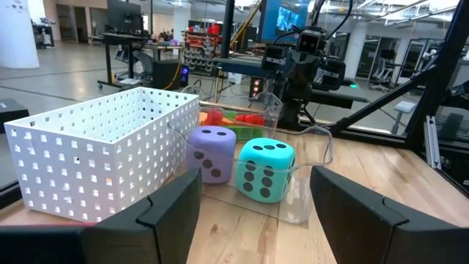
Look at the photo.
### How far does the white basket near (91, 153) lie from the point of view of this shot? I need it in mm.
Its depth is about 262 millimetres.

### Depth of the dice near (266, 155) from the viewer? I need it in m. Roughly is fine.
0.36 metres, roughly.

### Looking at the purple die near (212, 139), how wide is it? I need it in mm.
About 78 millimetres, judging by the image.

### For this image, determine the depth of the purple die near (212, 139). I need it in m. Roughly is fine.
Looks like 0.39 metres.

